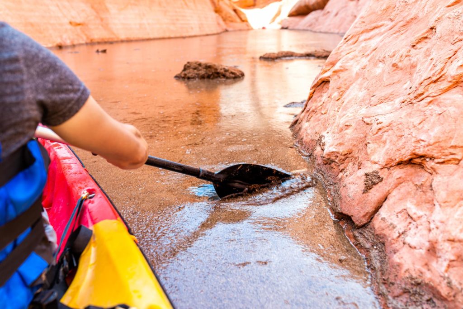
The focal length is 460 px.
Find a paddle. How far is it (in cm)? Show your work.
Location: (220, 178)
Edges: (35, 135), (289, 176)
Size in pixels = √((289 - 35)² + (176 - 135)²) = 257 px
True size ≈ 115.2 cm
Distance = focal length × true size / size in pixels = 460 × 115.2 / 257 = 206.2 cm
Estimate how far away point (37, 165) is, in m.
1.065
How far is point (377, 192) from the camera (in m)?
1.669
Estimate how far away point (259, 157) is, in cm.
249.8
